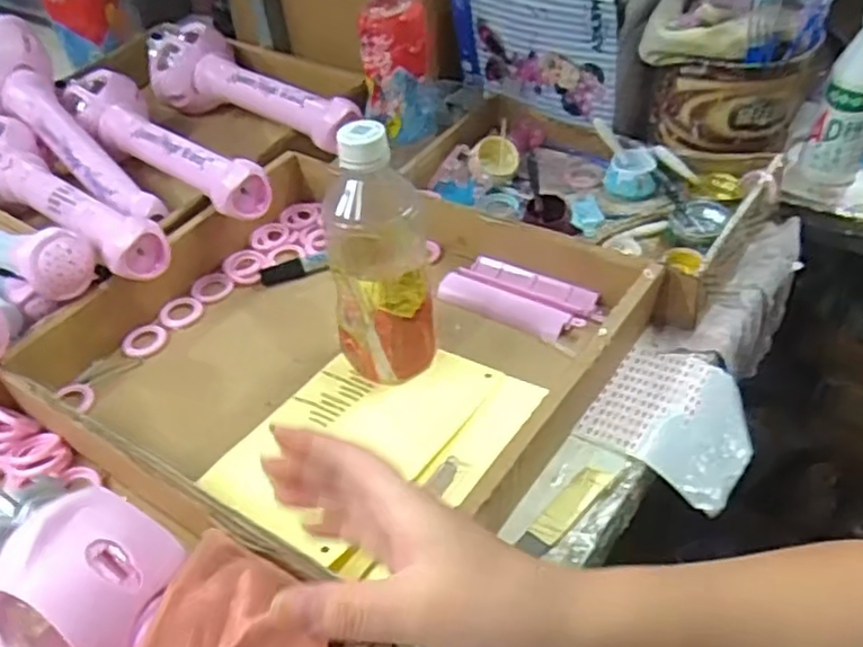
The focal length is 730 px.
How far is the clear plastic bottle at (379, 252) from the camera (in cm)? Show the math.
Edge pixels: (363, 119), (393, 384)
True size ≈ 18.4 cm
Size in pixels = √((393 − 363)² + (384 − 119)²) = 267 px
Distance = focal length × true size ÷ size in pixels = 730 × 18.4 ÷ 267 = 50.3 cm
